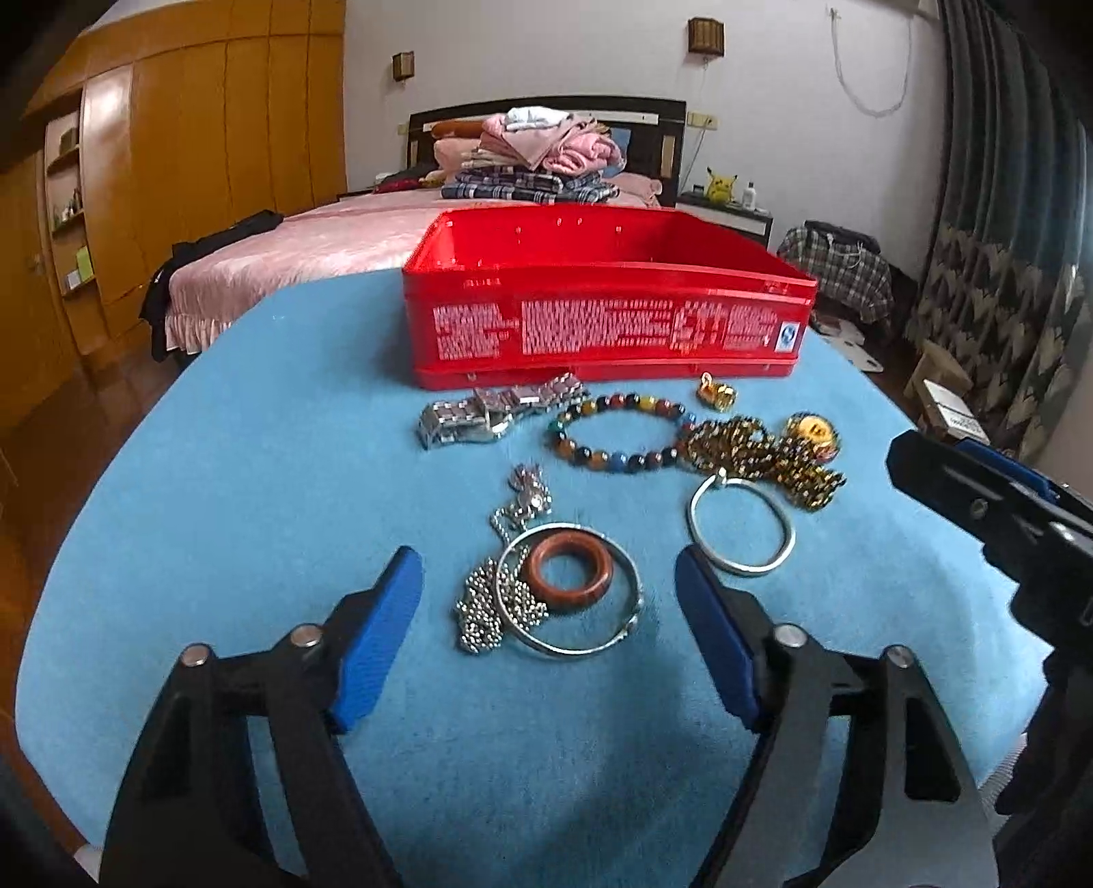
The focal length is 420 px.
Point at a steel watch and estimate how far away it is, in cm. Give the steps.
Location: (492, 413)
Edges: (417, 427), (576, 399)
Span in pixels = sqrt((576 - 417)^2 + (427 - 399)^2) = 161 px
Actual span ≈ 8.1 cm
Distance = focal length * actual span / span in pixels = 420 * 8.1 / 161 = 21.1 cm
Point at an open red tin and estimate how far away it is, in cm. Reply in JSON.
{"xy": [607, 328], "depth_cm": 20.9}
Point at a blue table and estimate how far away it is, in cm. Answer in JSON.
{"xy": [272, 478], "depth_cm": 16.7}
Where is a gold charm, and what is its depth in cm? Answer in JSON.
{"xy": [714, 395], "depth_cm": 21.1}
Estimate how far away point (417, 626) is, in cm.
11.9
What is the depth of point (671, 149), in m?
1.79
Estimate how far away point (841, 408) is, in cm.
22.0
